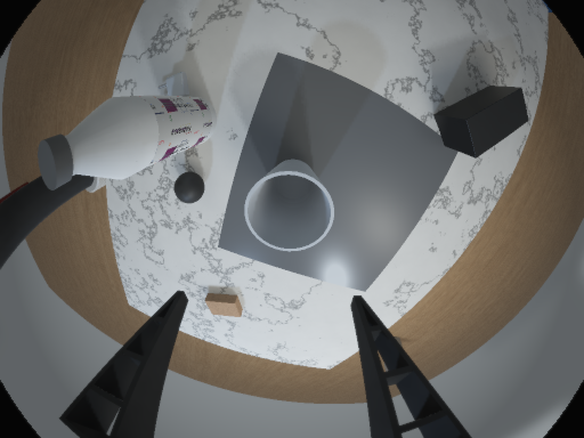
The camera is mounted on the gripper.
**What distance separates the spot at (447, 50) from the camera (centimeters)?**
That's 15.6 cm.

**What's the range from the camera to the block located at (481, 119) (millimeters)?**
142 mm.

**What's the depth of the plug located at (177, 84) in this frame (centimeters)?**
Close to 19.2 cm.

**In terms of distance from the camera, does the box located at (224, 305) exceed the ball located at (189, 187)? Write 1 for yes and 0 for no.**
1

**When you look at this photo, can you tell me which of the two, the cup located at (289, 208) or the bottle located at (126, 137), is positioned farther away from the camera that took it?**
Probably the cup.

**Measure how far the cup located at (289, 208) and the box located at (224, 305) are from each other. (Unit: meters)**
About 0.251 m.

